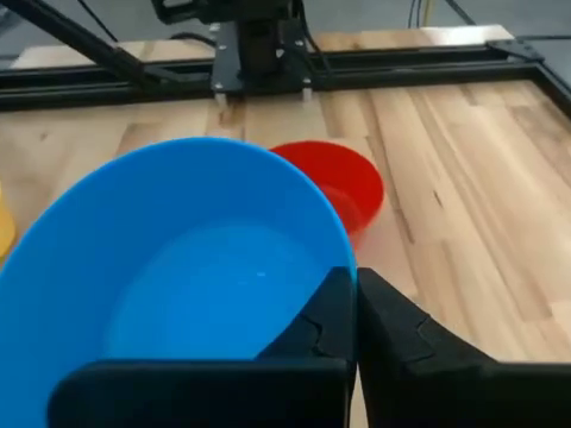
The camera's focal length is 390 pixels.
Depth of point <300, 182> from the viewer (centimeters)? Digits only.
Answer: 12
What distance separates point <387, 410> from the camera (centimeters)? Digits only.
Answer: 7
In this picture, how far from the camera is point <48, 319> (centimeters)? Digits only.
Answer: 14
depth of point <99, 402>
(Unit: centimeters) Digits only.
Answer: 4
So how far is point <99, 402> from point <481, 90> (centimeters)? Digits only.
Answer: 55
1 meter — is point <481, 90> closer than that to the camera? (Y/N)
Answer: Y
